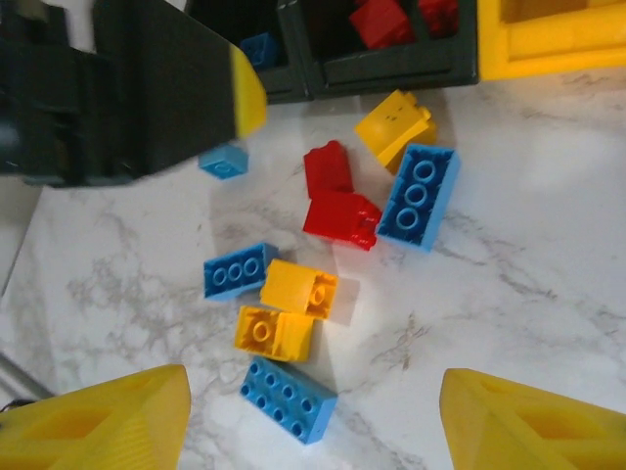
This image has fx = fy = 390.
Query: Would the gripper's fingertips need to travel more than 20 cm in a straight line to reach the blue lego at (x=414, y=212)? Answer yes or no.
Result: no
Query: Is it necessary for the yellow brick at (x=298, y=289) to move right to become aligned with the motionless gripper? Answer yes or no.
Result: yes
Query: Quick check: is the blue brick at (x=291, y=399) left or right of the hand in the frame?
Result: left
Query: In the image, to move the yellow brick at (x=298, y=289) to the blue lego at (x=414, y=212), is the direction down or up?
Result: up
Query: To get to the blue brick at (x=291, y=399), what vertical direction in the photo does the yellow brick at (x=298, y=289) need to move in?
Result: down
